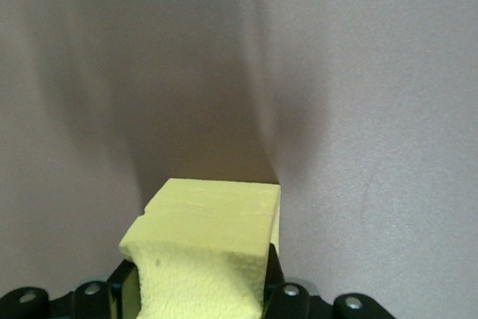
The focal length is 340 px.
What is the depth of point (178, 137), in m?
0.176
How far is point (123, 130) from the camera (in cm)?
18.1
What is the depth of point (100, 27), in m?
0.167
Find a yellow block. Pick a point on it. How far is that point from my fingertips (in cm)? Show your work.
Where the fingertips would meet: at (204, 271), depth ≈ 16.4 cm
Yellow block: at (200, 239), depth ≈ 13.0 cm
Ahead = object depth - fingertip depth = 13.0 - 16.4 = -3.4 cm
Right of the fingertips ≈ 0.1 cm
Down from the fingertips ≈ -2.5 cm
Straight-line distance = √(ahead² + right² + down²) = √((-3.4)² + 0.1² + (-2.5)²) = 4.2 cm
